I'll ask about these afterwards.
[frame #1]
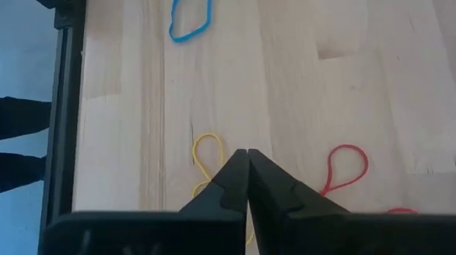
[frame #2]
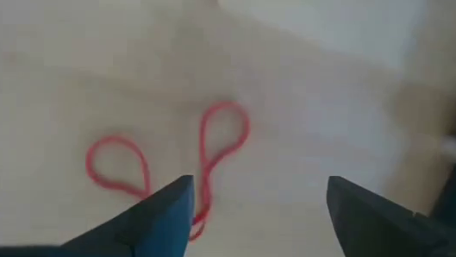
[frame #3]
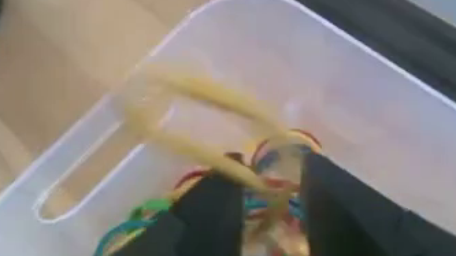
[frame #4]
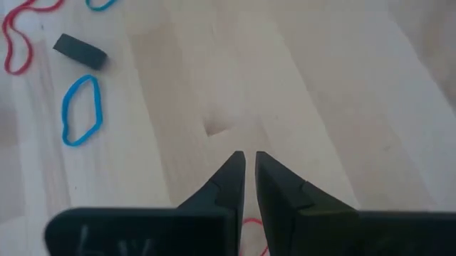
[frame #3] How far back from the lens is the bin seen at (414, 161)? The depth is 186 mm.
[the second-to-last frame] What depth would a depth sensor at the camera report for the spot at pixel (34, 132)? The spot at pixel (34, 132) sits about 220 mm away.
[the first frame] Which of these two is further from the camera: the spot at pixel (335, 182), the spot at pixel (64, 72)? The spot at pixel (64, 72) sits farther back.
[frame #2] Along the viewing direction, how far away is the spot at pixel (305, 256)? 184 mm from the camera.
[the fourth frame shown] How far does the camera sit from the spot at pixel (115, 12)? About 247 mm from the camera.
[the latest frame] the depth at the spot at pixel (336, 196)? Estimated at 173 mm.
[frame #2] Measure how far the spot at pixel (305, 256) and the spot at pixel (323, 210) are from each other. Approximately 35 mm.
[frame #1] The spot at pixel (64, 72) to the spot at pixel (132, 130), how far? Somewhere around 103 mm.
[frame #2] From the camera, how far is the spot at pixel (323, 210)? That's 176 mm.
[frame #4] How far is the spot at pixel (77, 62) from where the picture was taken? Around 240 mm.
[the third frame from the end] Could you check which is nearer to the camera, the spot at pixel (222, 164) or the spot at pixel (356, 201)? It looks like the spot at pixel (356, 201) is nearer.
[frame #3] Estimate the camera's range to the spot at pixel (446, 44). Close to 197 mm.
